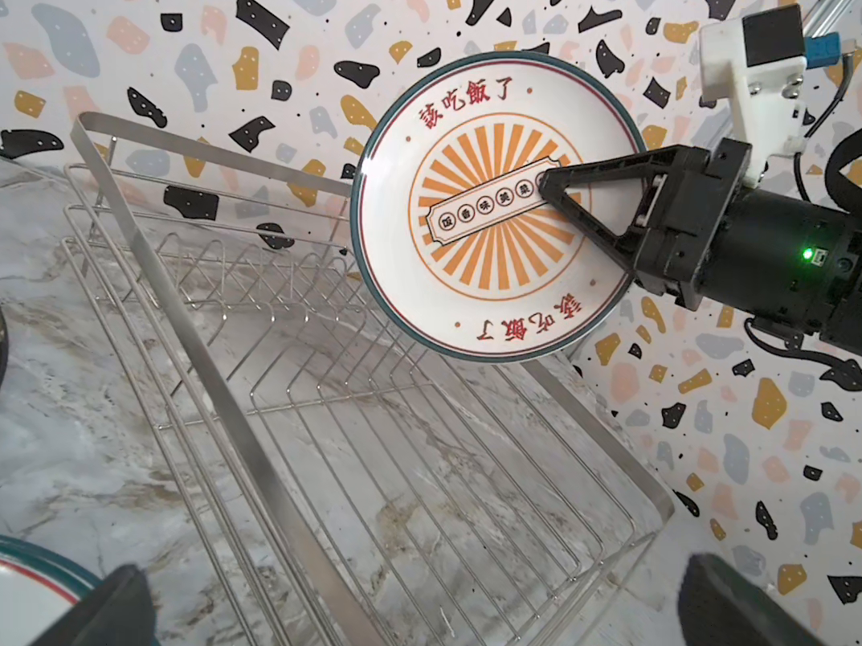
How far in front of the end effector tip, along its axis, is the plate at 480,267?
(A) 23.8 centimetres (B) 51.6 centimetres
A
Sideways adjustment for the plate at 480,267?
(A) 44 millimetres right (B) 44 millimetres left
A
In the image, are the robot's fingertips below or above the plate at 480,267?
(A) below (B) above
A
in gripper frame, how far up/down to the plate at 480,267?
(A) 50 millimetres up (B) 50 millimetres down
B
